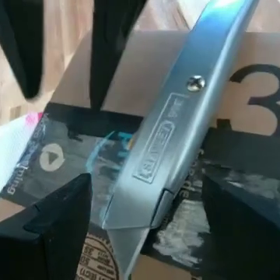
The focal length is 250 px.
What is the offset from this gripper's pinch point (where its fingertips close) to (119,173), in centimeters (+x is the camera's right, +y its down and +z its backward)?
(-1.4, -0.2, -2.7)

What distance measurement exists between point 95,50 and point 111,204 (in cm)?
7.7

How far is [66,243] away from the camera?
0.232 ft

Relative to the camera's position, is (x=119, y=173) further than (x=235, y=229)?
Yes

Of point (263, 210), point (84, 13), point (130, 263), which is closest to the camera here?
point (263, 210)

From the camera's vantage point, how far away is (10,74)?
0.366 meters

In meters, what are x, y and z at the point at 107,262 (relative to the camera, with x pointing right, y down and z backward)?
(-0.016, 0.060, -0.121)

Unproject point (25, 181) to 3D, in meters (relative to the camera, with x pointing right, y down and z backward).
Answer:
(-0.071, 0.026, -0.152)

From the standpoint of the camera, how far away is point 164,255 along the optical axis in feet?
0.378

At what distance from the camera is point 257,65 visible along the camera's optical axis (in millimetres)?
143

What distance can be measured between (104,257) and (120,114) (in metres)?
0.080

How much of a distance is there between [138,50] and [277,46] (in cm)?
8.3

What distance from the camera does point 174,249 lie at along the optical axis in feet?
0.378

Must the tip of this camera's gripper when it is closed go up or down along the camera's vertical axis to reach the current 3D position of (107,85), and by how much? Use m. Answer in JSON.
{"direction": "up", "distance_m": 0.049}

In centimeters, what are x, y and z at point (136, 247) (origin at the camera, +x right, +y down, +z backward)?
(-0.2, 4.9, -11.5)

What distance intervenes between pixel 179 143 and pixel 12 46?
10.1 centimetres

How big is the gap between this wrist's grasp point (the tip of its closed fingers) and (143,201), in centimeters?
1.2

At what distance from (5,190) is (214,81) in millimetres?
139

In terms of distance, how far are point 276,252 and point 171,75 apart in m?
0.101

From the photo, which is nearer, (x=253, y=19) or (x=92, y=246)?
(x=92, y=246)

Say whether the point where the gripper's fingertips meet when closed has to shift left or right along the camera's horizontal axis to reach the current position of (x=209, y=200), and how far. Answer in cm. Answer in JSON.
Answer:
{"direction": "right", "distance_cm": 2.5}

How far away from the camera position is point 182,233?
117mm

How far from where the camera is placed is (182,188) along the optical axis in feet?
0.412

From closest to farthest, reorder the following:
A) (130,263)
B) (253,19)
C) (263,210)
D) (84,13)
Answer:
(263,210), (130,263), (253,19), (84,13)

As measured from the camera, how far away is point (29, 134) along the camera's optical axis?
290 mm

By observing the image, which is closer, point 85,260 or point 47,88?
point 85,260

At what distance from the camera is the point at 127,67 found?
16.8cm
